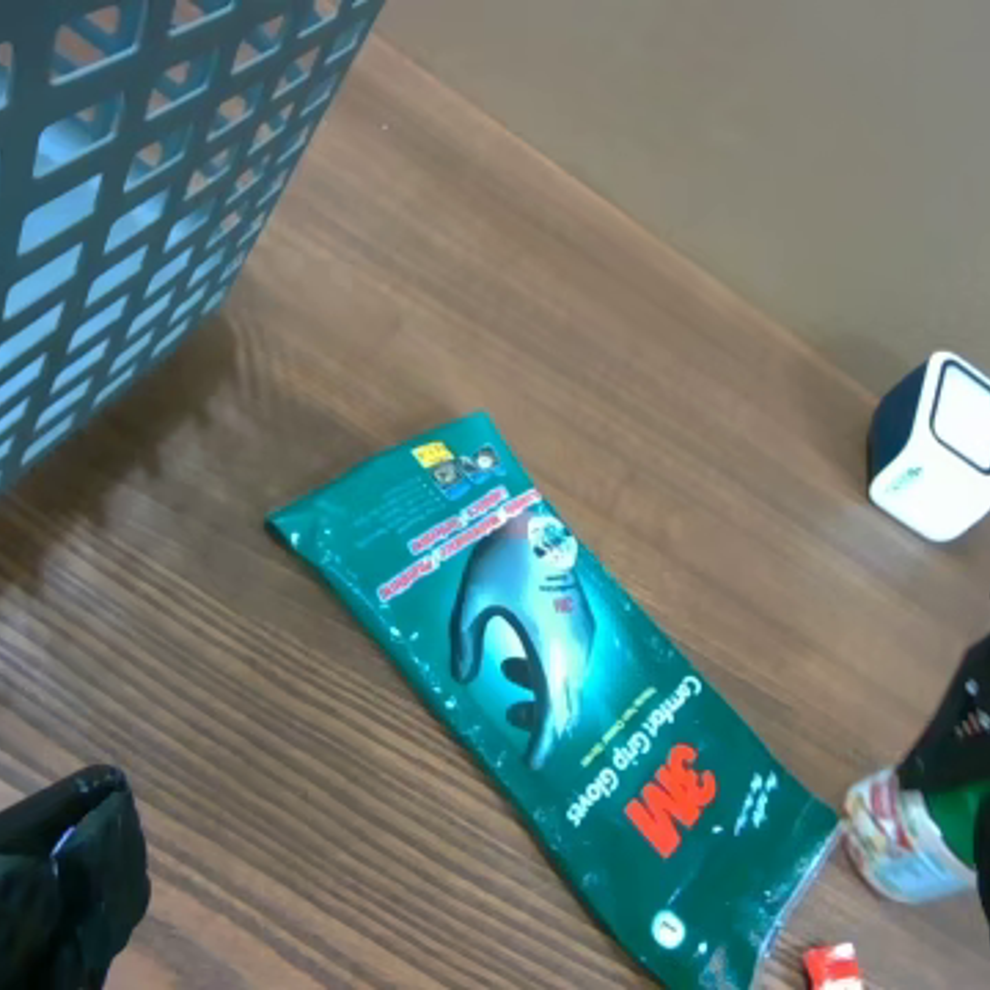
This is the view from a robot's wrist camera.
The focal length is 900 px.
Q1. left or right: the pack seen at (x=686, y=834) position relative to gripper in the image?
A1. right

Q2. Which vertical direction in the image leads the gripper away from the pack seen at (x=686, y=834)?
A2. up

